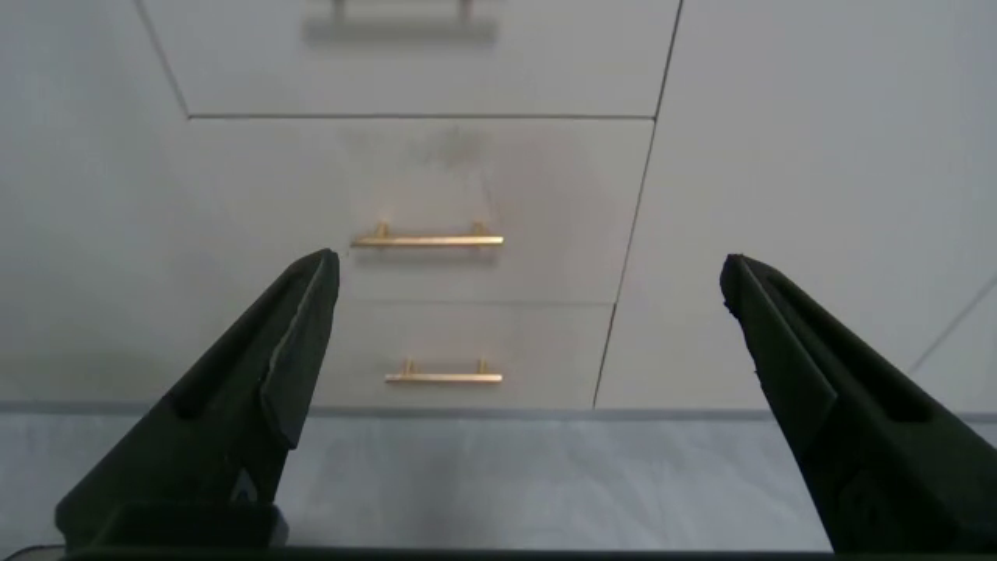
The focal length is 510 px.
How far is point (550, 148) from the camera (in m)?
0.490
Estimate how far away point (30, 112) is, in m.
0.465
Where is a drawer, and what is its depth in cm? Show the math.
Position in the image: (514, 56)
Edge pixels: (165, 58), (665, 58)
Apparent size = 665 − 165 = 500 px
Real size ≈ 42.4 cm
Distance from the camera = focal length × real size / apparent size = 510 × 42.4 / 500 = 43.2 cm
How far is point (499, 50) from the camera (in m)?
0.426
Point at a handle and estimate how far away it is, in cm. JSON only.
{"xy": [483, 376], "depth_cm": 72.3}
